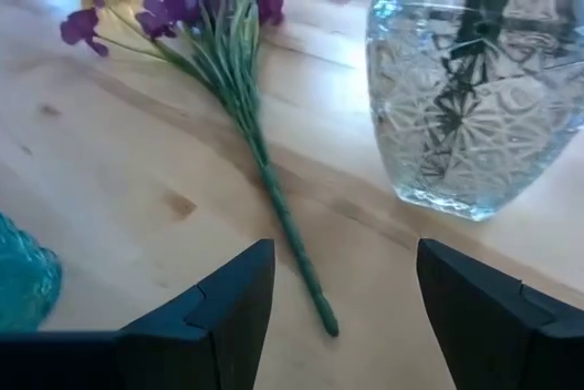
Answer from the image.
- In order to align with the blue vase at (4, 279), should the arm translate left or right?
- Left.
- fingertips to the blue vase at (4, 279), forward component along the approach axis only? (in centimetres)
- 2.4 centimetres.
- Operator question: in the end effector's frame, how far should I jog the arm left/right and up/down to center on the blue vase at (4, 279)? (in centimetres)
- Left by 13.5 centimetres, down by 2.5 centimetres.
